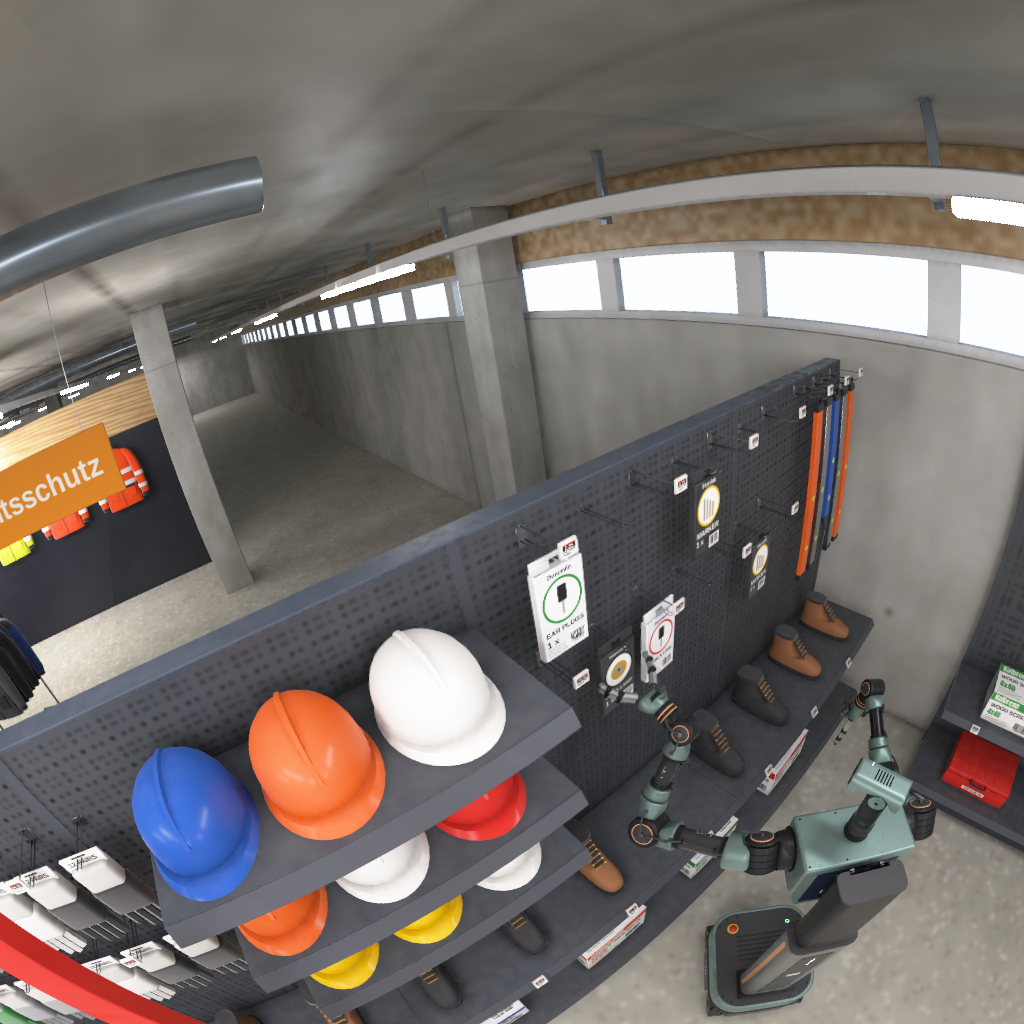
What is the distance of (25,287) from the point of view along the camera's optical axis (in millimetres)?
692

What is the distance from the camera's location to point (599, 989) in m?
1.495

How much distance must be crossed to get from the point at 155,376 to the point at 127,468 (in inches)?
58.97

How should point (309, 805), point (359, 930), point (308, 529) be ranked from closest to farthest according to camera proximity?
point (309, 805)
point (359, 930)
point (308, 529)

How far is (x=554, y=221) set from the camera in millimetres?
1437

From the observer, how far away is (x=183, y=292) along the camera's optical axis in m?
3.660

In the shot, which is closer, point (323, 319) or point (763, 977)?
point (763, 977)

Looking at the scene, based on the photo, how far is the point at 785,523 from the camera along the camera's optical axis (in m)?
2.016

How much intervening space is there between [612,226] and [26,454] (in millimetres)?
6437

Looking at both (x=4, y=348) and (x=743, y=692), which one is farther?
(x=4, y=348)

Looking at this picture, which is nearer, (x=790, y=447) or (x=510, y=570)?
(x=510, y=570)

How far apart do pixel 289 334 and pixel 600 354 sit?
10.577m

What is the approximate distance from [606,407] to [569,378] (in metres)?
0.414

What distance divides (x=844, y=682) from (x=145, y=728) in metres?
3.482

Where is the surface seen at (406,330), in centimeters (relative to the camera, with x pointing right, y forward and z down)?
(-126.1, 577.6, -217.0)

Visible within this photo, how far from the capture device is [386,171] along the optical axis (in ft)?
5.983

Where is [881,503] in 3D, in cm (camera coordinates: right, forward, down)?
(190.1, 216.1, -4.4)

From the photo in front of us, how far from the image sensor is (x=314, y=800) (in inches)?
25.82

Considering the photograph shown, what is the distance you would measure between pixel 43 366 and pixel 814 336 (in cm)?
773.3

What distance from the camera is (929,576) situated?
6.631ft

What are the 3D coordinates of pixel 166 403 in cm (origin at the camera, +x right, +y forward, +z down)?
(-330.9, 406.0, -103.9)

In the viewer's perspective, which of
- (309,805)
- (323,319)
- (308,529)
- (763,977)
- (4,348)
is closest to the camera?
(309,805)

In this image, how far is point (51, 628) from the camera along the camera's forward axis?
14.758ft
